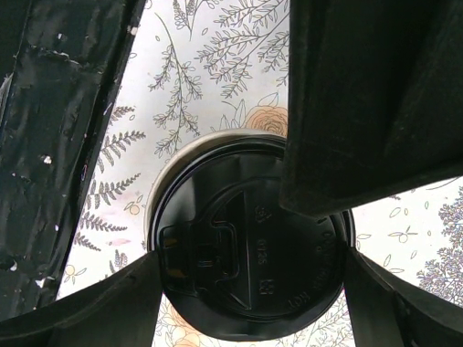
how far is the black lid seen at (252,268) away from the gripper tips Roughly 0.005 m.
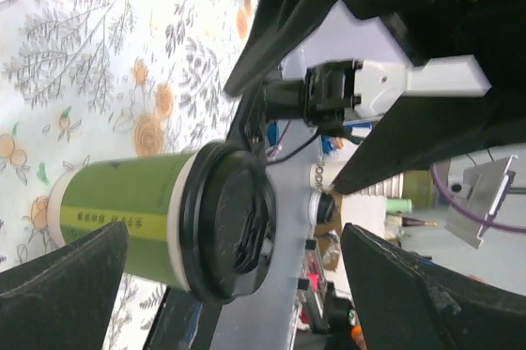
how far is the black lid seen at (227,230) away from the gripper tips Roughly 0.032 m.
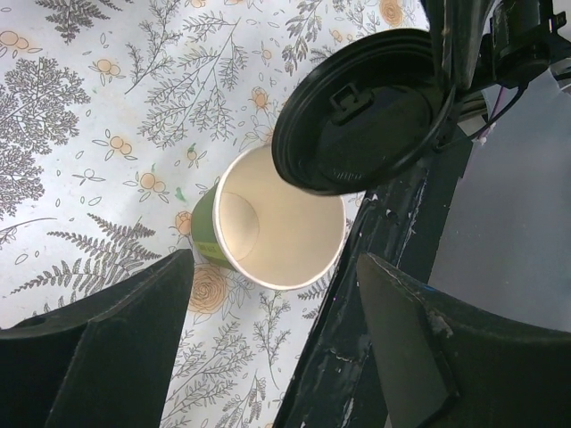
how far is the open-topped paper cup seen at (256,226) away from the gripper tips Roughly 0.168 m.
